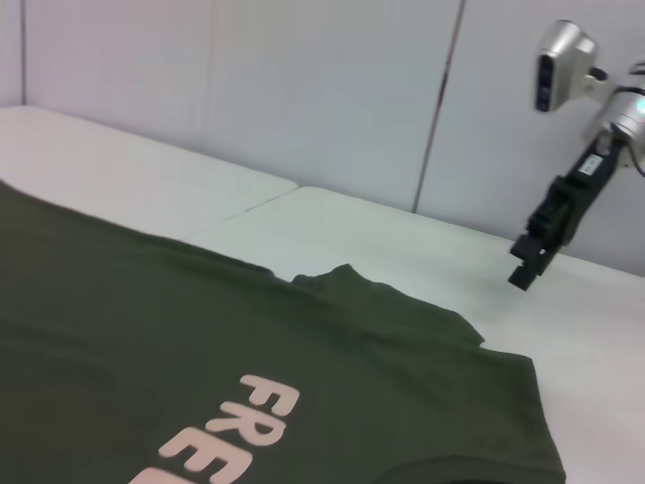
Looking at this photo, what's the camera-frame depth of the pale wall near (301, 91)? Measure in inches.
37.0
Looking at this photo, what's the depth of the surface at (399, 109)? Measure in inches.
34.9
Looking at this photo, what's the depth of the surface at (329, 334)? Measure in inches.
21.1
